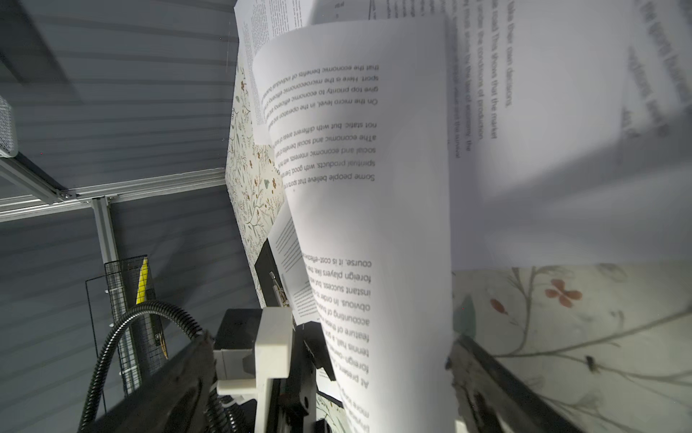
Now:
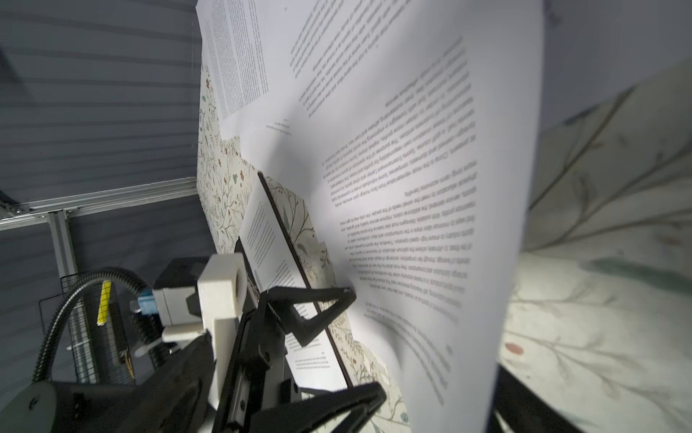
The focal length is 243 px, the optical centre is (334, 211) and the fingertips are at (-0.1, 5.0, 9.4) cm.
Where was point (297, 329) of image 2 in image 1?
[327, 365]
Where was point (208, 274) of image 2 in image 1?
[264, 337]
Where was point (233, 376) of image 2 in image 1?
[274, 421]
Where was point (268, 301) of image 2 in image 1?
[304, 339]
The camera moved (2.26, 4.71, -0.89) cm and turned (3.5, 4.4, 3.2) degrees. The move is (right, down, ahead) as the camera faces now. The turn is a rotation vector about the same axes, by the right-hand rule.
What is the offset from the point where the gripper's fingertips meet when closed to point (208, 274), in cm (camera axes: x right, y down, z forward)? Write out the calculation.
Match in image 1: (264, 337)
Lens distortion: small
Corrected for the turn = (264, 337) rotated by (-3.5, -4.4, -3.2) degrees = (248, 365)
Disparity in y = 365 - 274 = 91 px
Pixels from centre = 365 - 211 = 154 px
Depth = (focal length · move down - pixels from centre · move ahead) / disparity = (243 · 4.71 - 154 · (-0.89)) / 91 = (1144.53 - (-137.06)) / 91 = 1281.59 / 91 = 14.1 cm
Right of the camera ≈ -7.3 cm
Down from the camera ≈ 3.4 cm
From the fingertips = (right, down, depth) - fingertips = (-7.3, 3.4, 14.1) - (-0.1, 5.0, 9.4) = (-7.2, -1.6, 4.7) cm
Would the fingertips close on that exact spot? no
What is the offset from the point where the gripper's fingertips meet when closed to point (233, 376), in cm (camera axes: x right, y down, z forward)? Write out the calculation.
Match in image 1: (274, 421)
Lens distortion: small
Corrected for the turn = (274, 421) rotated by (-3.5, -4.4, -3.2) degrees = (263, 457)
Disparity in y = 457 - 376 = 81 px
Pixels from centre = 457 - 211 = 246 px
Depth = (focal length · move down - pixels from centre · move ahead) / disparity = (243 · 4.71 - 246 · (-0.89)) / 81 = (1144.53 - (-218.94)) / 81 = 1363.47 / 81 = 16.8 cm
Right of the camera ≈ -7.0 cm
Down from the camera ≈ 10.7 cm
From the fingertips = (right, down, depth) - fingertips = (-7.0, 10.7, 16.8) - (-0.1, 5.0, 9.4) = (-6.9, 5.7, 7.4) cm
Would the fingertips close on that exact spot? no
